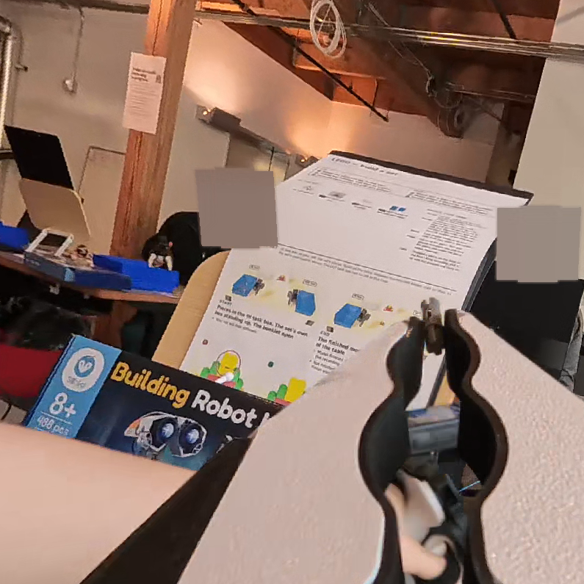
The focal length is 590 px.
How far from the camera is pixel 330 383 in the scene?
0.109m

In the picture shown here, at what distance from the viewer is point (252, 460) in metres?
0.092

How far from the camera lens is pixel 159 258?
3.462m

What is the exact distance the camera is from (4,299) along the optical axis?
10.864ft

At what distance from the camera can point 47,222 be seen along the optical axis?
3110 millimetres
